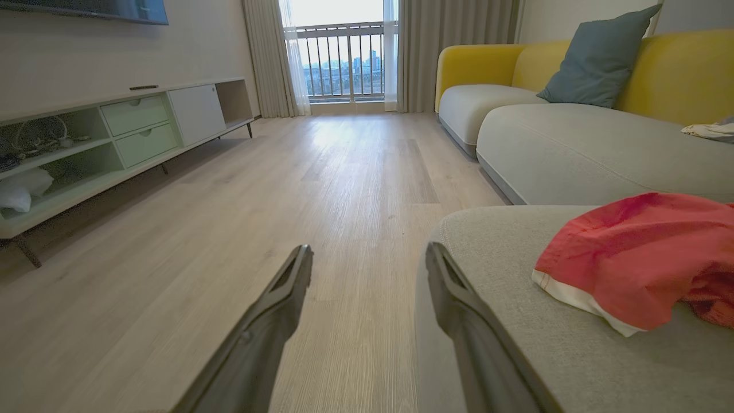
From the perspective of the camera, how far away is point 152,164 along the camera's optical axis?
1429 mm

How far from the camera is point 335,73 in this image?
11.248ft

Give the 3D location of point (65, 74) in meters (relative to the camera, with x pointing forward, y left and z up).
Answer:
(1.286, 1.436, 0.632)

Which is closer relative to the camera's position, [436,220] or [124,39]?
[436,220]

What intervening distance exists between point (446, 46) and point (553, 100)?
2060mm

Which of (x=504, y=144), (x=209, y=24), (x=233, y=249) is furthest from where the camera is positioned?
(x=209, y=24)

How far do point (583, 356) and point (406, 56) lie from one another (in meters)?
3.518

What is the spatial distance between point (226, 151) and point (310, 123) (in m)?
1.072

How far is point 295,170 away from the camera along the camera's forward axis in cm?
174.2

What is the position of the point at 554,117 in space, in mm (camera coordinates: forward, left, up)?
(1065, -716, 335)

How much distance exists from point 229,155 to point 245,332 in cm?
227.5

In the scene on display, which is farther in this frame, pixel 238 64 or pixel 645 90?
pixel 238 64

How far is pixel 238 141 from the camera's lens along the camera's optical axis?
2.472m

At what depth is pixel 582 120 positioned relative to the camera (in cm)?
99.1

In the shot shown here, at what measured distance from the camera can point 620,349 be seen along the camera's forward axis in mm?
213

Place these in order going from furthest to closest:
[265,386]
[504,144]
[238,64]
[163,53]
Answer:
[238,64] > [163,53] > [504,144] > [265,386]

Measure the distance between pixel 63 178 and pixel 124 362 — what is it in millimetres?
1122

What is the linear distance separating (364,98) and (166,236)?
2918 mm

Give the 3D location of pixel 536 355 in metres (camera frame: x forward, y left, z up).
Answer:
(0.226, -0.137, -0.120)

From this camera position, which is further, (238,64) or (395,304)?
(238,64)

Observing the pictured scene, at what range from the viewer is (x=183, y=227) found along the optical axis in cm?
118.3

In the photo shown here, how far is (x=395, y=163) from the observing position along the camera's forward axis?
176.8 centimetres

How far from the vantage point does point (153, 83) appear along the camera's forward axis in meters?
1.827
